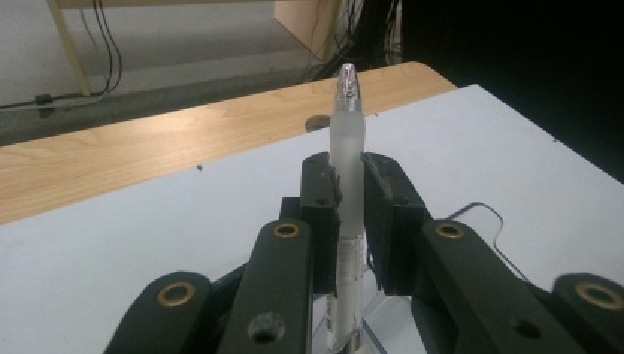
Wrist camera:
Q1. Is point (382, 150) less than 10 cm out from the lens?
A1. No

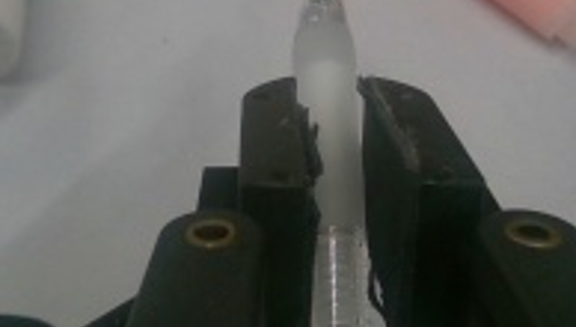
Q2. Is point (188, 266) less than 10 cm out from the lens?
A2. Yes

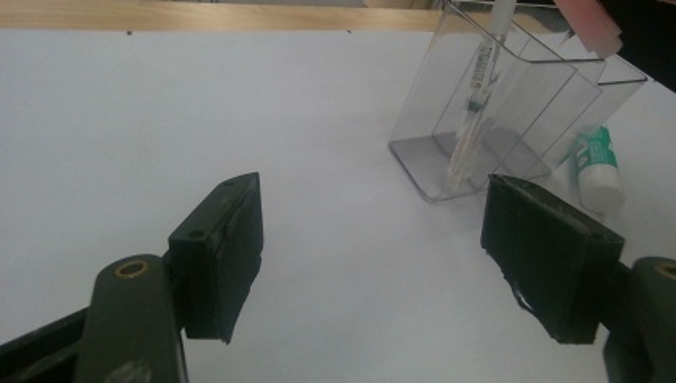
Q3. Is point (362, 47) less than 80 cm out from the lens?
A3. Yes

